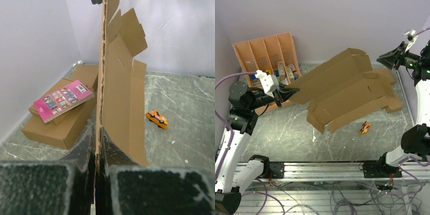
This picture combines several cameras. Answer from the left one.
Input: Point x=149, y=71 is how far from the camera?
Output: 33.7 inches
Input: Point x=52, y=113 and point x=149, y=71: distance?
Output: 20.0 inches
Input: How far is it from point x=197, y=88 over to point x=47, y=118?
Output: 23.5 inches
Input: Next, the distance between point x=74, y=126 and point x=124, y=45.
Output: 12.2 inches
Input: distance from camera to point x=197, y=88?
Output: 28.7 inches
Input: how far away is point x=74, y=126 from the camera in this shot
Output: 23.9 inches
